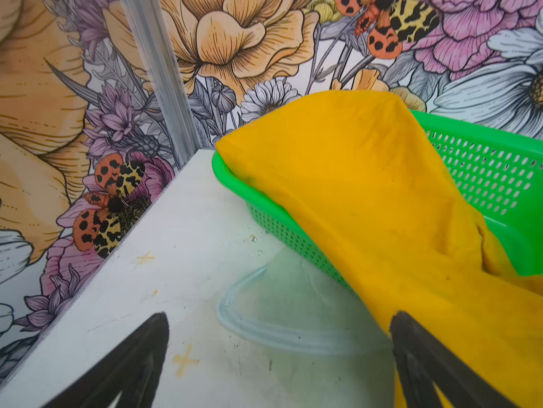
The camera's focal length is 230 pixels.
depth at the spot at pixel (133,235) (metres) = 0.33
the spot at pixel (393,343) z-depth (metres) = 0.09
the spot at pixel (478,52) camera range (metres) = 0.31
the spot at pixel (503,319) depth estimate (metres) = 0.15
closest to lens, the spot at pixel (182,329) or the spot at pixel (289,246) = spot at pixel (182,329)
